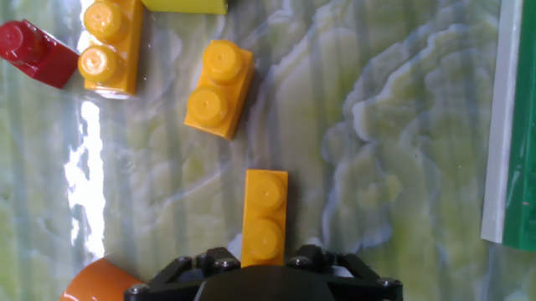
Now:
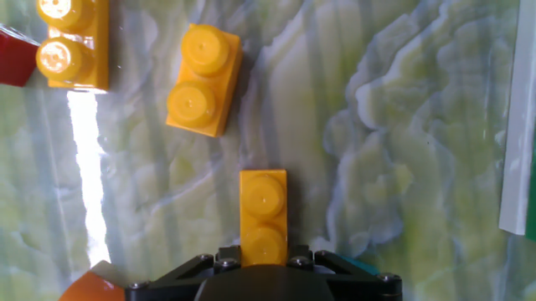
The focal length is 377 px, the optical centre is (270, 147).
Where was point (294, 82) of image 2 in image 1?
[297, 96]
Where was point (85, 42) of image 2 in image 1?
[120, 52]
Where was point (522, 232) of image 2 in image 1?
[499, 241]
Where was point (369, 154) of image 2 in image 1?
[363, 163]
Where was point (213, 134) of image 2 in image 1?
[224, 134]
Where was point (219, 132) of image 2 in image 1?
[229, 135]
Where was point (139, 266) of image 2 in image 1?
[148, 256]
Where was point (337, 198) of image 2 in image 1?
[332, 202]
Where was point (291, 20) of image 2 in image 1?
[297, 43]
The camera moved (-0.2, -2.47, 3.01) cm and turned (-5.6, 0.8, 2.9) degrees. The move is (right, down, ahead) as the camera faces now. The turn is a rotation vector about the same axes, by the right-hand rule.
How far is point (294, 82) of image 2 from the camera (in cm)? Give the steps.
In image 1: (297, 96)
Lens distortion: small
With the camera's turn undone = (297, 96) rotated by (5.6, -0.8, -2.9) degrees = (289, 57)
Disparity in y = 57 - 82 = -25 px
Pixels from centre = 57 - 147 = -90 px
Depth = (focal length * move down - pixels from centre * move ahead) / disparity = (377 * (-2.47) - (-90) * 3.01) / (-25) = (-931.19 - (-270.9)) / (-25) = -660.29 / (-25) = 26.4 cm
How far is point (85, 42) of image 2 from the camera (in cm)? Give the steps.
In image 1: (120, 52)
Lens distortion: small
With the camera's turn undone = (120, 52) rotated by (5.6, -0.8, -2.9) degrees = (104, 19)
Disparity in y = 19 - 42 = -23 px
Pixels from centre = 19 - 147 = -128 px
Depth = (focal length * move down - pixels from centre * move ahead) / disparity = (377 * (-2.47) - (-128) * 3.01) / (-23) = (-931.19 - (-385.28)) / (-23) = -545.91 / (-23) = 23.7 cm
